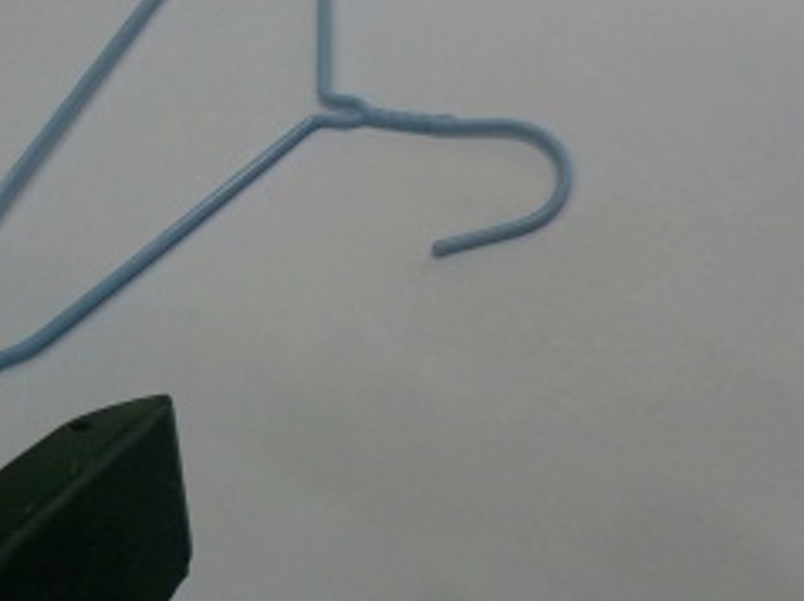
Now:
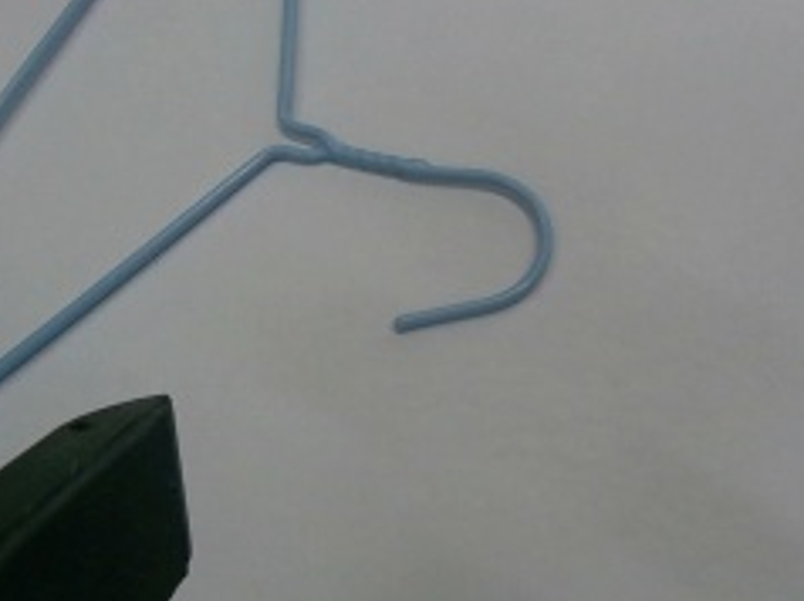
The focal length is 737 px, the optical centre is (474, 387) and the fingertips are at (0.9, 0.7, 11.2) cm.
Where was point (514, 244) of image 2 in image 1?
[537, 178]
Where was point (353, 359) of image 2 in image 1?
[393, 283]
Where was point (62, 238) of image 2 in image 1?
[129, 203]
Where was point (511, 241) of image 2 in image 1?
[534, 175]
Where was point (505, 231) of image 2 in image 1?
[527, 169]
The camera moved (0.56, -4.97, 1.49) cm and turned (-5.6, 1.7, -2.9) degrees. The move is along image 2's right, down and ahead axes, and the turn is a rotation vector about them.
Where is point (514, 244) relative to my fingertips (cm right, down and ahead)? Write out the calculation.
In image 1: (537, 178)
Lens distortion: small
Without the rotation = (537, 178) rotated by (5.6, -1.7, 2.9) degrees = (529, 101)
Parallax in y = 101 - 244 = -143 px
Pixels from centre = 101 - 387 = -286 px
Depth = (focal length × move down - pixels from centre × move ahead) / parallax = (737 × (-4.97) - (-286) × 1.49) / (-143) = (-3662.89 - (-426.14)) / (-143) = -3236.75 / (-143) = 22.6 cm
Right of the camera = (x - centre x) × depth / focal length = (514 - 474) × 22.6 / 737 = 1.2 cm
Down from the camera = (y - centre y) × depth / focal length = (244 - 387) × 22.6 / 737 = -4.4 cm
From the fingertips = (right, down, depth) - fingertips = (1.2, -4.4, 22.6) - (0.9, 0.7, 11.2) = (0.3, -5.1, 11.4) cm
If I closed now, would that point be between the fingertips? no
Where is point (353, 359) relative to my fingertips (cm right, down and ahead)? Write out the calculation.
In image 1: (393, 283)
Lens distortion: small
Without the rotation = (393, 283) rotated by (5.6, -1.7, 2.9) degrees = (376, 203)
Parallax in y = 203 - 359 = -156 px
Pixels from centre = 203 - 387 = -184 px
Depth = (focal length × move down - pixels from centre × move ahead) / parallax = (737 × (-4.97) - (-184) × 1.49) / (-156) = (-3662.89 - (-274.16)) / (-156) = -3388.73 / (-156) = 21.7 cm
Right of the camera = (x - centre x) × depth / focal length = (353 - 474) × 21.7 / 737 = -3.6 cm
Down from the camera = (y - centre y) × depth / focal length = (359 - 387) × 21.7 / 737 = -0.8 cm
From the fingertips = (right, down, depth) - fingertips = (-3.6, -0.8, 21.7) - (0.9, 0.7, 11.2) = (-4.5, -1.5, 10.5) cm
If I closed now, would that point be between the fingertips? no
